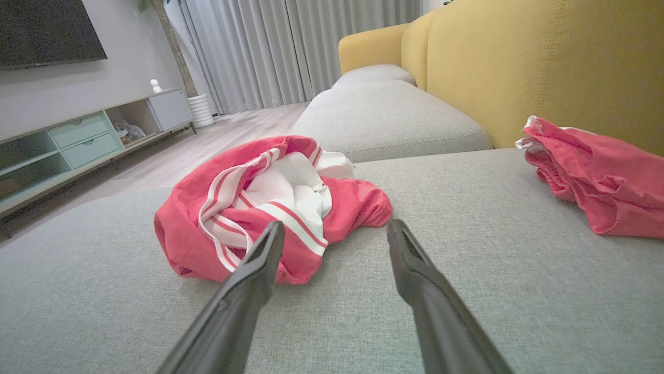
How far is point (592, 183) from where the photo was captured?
0.214 meters

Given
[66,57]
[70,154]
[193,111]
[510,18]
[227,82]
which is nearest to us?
[510,18]

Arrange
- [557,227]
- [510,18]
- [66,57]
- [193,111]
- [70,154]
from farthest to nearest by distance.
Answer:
[193,111], [66,57], [70,154], [510,18], [557,227]

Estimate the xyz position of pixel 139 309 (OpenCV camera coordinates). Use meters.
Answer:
(-0.172, 0.091, 0.224)

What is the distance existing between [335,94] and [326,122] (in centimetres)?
49.9

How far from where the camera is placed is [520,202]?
26.5 cm

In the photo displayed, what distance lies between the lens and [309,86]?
3537mm

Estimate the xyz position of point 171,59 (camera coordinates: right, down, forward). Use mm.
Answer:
(-1967, -1819, 3065)

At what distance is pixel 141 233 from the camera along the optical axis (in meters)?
0.337

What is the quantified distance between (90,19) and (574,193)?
3.346 metres

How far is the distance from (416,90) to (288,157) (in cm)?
98.3

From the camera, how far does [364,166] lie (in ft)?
1.377

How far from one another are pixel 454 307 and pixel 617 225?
0.237 m

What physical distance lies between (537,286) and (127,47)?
363.0cm

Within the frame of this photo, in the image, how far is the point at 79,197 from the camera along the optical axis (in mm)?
1736

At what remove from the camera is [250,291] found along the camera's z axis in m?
0.075

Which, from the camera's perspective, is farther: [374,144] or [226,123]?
[226,123]

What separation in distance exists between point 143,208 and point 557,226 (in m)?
0.550

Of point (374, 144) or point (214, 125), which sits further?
point (214, 125)

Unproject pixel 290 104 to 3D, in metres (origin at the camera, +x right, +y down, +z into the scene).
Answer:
(-0.578, -1.433, 3.545)

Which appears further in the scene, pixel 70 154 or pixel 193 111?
pixel 193 111

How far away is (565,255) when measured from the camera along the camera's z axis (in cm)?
20.1

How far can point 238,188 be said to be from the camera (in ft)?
0.734
